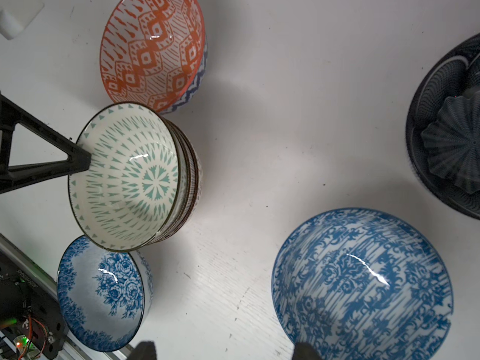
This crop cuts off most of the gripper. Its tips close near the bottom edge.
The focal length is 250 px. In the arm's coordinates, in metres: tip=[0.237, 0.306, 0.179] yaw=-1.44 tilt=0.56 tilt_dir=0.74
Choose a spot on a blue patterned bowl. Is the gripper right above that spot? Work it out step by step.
Blue patterned bowl: pixel (364, 293)
Going straight down, the gripper lands at: (267, 277)
Offset right in the picture ~ 0.076 m
Offset up in the picture ~ -0.017 m
Picture right, in the arm's axes = (cos(yaw), sin(yaw)) = (cos(-1.44), sin(-1.44)) = (0.130, -0.991)
Picture up, in the arm's axes = (-sin(yaw), cos(yaw)) = (0.991, 0.130)
Move = offset right * picture right + offset up * picture up = 0.076 * (0.130, -0.991) + (-0.017) * (0.991, 0.130) = (-0.007, -0.078) m
Goal = tip + move = (0.237, 0.306) + (-0.007, -0.078) = (0.230, 0.228) m
Distance to move = sqrt((-0.007)**2 + (-0.078)**2) = 0.078 m
Lined up (within 0.02 m)? 0.078 >= 0.02, so no
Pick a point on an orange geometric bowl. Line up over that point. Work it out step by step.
Orange geometric bowl: pixel (154, 36)
Going straight down, the gripper lands at: (267, 277)
Offset right in the picture ~ -0.131 m
Offset up in the picture ~ 0.226 m
Picture right, in the arm's axes = (cos(yaw), sin(yaw)) = (cos(-1.44), sin(-1.44)) = (0.130, -0.991)
Picture up, in the arm's axes = (-sin(yaw), cos(yaw)) = (0.991, 0.130)
Move = offset right * picture right + offset up * picture up = -0.131 * (0.130, -0.991) + 0.226 * (0.991, 0.130) = (0.207, 0.159) m
Goal = tip + move = (0.237, 0.306) + (0.207, 0.159) = (0.444, 0.465) m
Distance to move = sqrt(0.207**2 + 0.159**2) = 0.261 m
Lined up already (within 0.02 m)? 0.261 >= 0.02, so no
